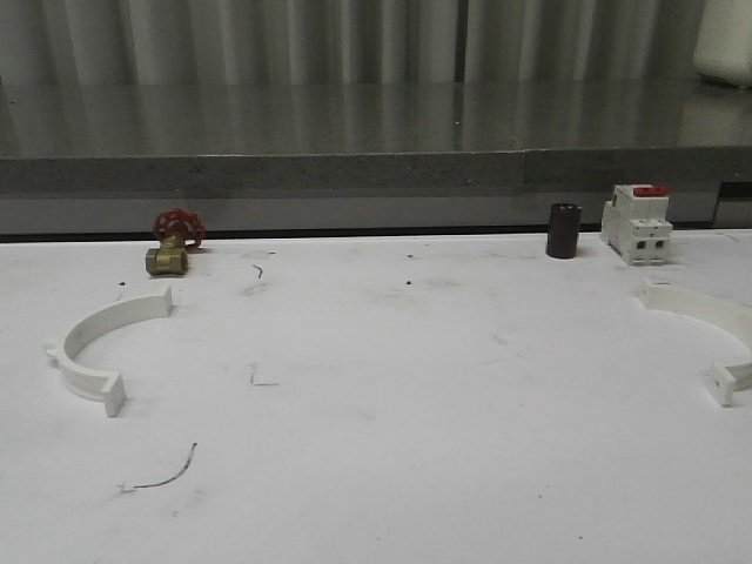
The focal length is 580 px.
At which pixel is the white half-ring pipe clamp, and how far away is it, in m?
(82, 378), 0.387 m
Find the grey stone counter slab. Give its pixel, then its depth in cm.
(56, 138), 128.4 cm
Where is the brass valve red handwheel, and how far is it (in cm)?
(178, 229), 60.0 cm
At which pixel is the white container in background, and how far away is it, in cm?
(723, 52), 101.7 cm
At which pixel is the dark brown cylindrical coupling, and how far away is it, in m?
(563, 219), 0.576 m
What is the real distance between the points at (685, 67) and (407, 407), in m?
1.225
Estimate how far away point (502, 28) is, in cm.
125.3
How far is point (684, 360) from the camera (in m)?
0.425
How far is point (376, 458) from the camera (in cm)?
33.6
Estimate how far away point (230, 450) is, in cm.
34.4
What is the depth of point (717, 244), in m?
0.627
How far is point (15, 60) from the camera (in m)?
1.203
